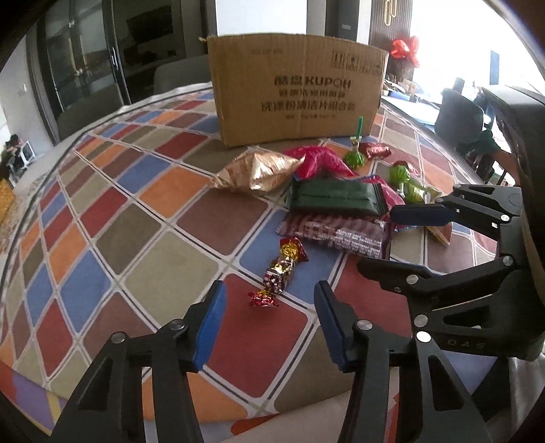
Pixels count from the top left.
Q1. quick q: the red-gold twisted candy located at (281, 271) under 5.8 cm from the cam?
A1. No.

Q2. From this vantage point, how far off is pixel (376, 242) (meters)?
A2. Looks like 0.144 m.

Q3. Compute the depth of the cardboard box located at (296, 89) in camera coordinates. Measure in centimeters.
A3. About 20.2 cm from the camera.

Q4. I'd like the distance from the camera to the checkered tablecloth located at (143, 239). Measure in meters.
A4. Maybe 0.172 m.

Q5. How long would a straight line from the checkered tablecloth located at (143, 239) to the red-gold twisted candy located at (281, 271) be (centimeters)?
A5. 13.3 cm or so.

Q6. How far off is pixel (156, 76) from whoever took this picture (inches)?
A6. It's 19.9 in away.

